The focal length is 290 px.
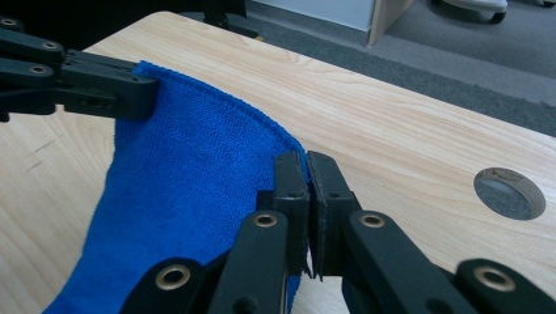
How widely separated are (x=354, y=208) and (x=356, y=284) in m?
0.019

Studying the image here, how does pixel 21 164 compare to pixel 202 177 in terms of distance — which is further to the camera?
pixel 21 164

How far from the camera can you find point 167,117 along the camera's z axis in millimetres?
146

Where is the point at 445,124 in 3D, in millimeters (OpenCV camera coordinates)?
(167, -32, 282)

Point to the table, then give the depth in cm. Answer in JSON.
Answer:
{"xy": [407, 131], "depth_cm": 28.0}

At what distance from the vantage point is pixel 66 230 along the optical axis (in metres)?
0.239

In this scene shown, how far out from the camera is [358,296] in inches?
2.57

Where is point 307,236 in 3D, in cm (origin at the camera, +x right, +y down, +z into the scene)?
(0.9, 2.4, 8.4)

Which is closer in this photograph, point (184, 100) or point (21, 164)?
point (184, 100)

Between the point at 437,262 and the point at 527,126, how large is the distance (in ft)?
3.775

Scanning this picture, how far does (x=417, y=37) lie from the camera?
142.3cm

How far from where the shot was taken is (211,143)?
0.448 ft

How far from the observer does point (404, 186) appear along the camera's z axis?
0.242 m

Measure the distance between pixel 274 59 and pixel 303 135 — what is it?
139 mm

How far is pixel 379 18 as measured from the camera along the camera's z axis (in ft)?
4.386

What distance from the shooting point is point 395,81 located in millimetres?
1224

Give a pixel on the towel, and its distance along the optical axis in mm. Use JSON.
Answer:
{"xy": [184, 196], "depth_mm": 148}

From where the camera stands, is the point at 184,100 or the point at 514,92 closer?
the point at 184,100

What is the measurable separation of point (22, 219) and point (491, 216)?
0.392 meters
